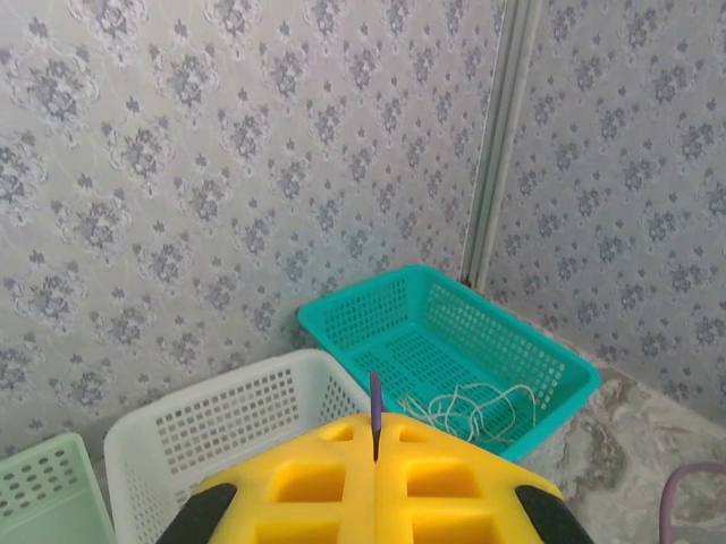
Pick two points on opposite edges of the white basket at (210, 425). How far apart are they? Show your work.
Physical size ≈ 26.6 cm
Edge pixels: (110, 498), (332, 359)
Size in pixels = √((332 − 110)² + (498 − 359)²) = 262 px
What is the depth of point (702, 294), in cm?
65.6
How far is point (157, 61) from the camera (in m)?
0.425
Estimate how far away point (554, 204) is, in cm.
79.1
